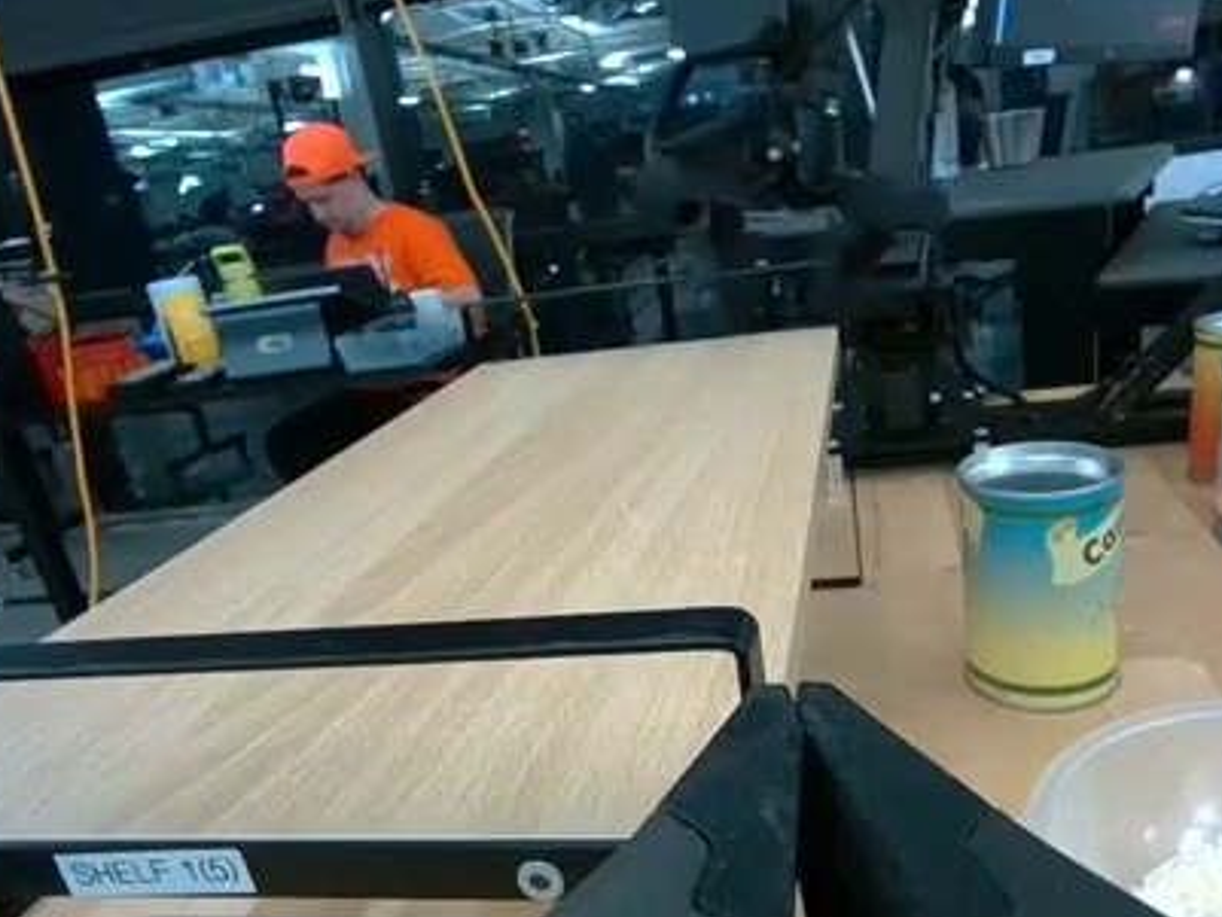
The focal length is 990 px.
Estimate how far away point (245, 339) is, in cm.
198.9
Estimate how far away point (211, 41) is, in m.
3.152
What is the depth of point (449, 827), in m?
0.154
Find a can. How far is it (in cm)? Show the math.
Pixel: (1046, 482)
Edges: (1040, 443), (1040, 708)
Apparent span = 708 - 443 = 265 px
True span ~ 11.4 cm
Depth = focal length * true span / apparent span = 990 * 11.4 / 265 = 42.6 cm
